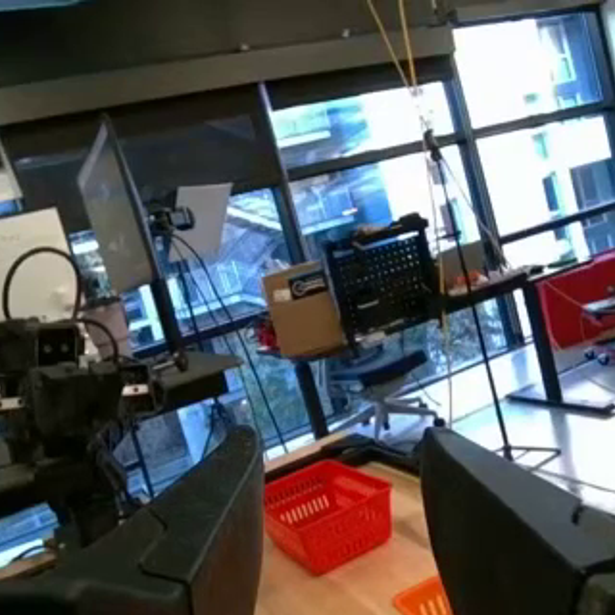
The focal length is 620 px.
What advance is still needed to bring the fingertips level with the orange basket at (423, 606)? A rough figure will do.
24 centimetres

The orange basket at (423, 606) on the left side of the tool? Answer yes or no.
No

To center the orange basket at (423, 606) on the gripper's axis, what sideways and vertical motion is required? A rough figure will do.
8 centimetres to the right and 26 centimetres down

